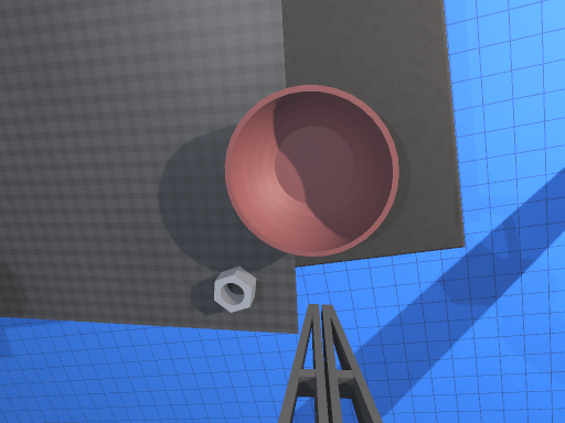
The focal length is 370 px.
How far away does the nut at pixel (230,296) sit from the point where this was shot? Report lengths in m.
The nut at pixel (230,296) sits about 0.262 m away.
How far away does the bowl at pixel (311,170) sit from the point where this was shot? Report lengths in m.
The bowl at pixel (311,170) sits about 0.227 m away.
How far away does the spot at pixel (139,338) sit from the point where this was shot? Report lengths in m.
The spot at pixel (139,338) sits about 1.108 m away.
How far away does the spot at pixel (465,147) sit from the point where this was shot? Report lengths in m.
The spot at pixel (465,147) sits about 0.795 m away.
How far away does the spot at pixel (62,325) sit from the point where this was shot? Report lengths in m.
The spot at pixel (62,325) sits about 1.146 m away.
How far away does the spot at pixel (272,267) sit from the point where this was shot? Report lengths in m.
The spot at pixel (272,267) sits about 0.256 m away.
